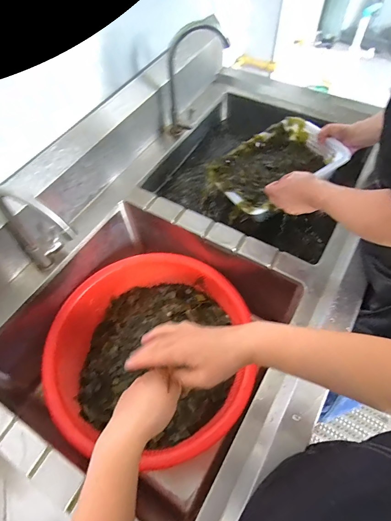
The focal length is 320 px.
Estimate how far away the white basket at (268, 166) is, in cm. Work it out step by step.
Endpoints: (229, 200), (335, 138)
Real size ~ 31.3 cm
Size in the image = sqrt((335 - 229)**2 + (200 - 138)**2) = 123 px
Distance from the camera = focal length * real size / size in the image = 320 * 31.3 / 123 = 81.4 cm
